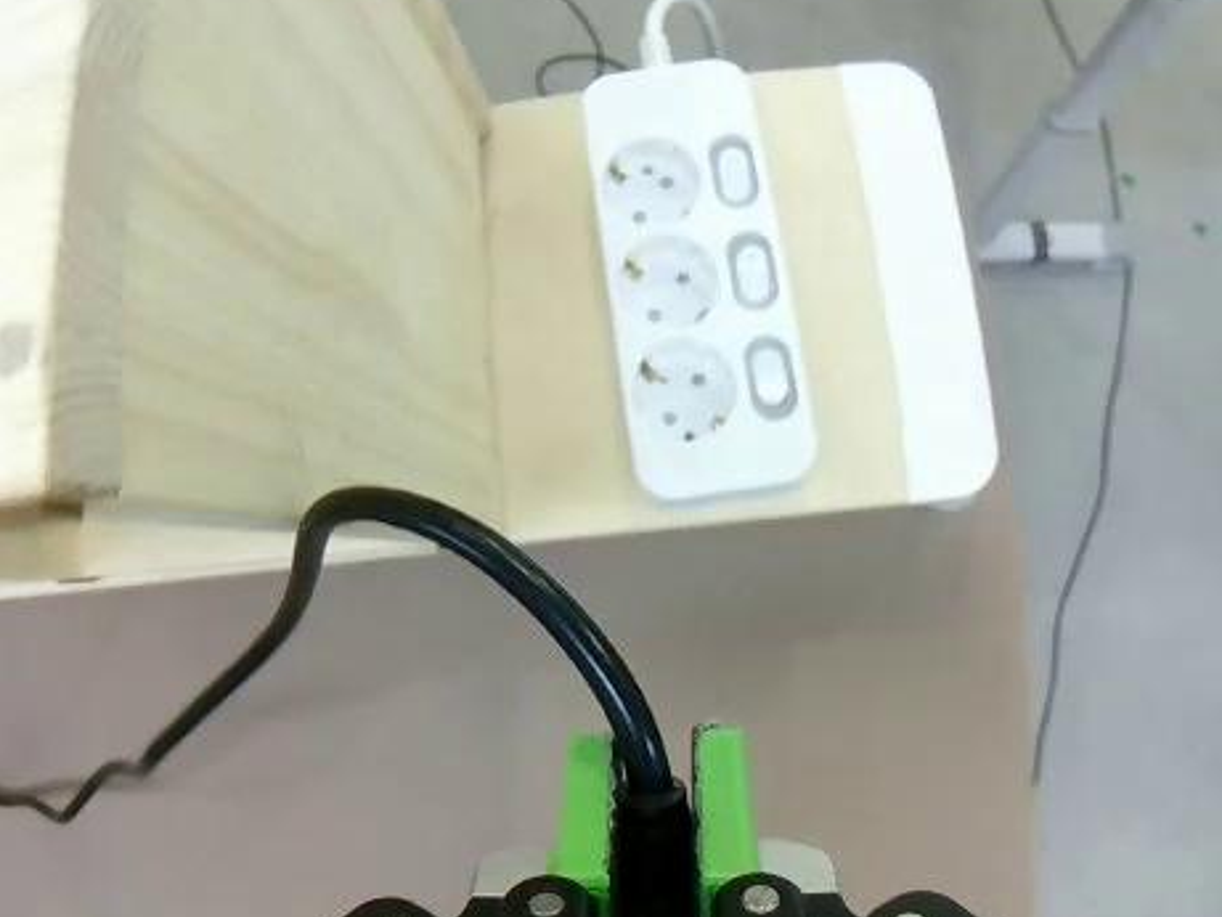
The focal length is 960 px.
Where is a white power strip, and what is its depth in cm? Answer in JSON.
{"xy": [693, 247], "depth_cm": 35.6}
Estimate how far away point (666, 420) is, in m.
0.354
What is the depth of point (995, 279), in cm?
135.0
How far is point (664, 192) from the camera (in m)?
0.359
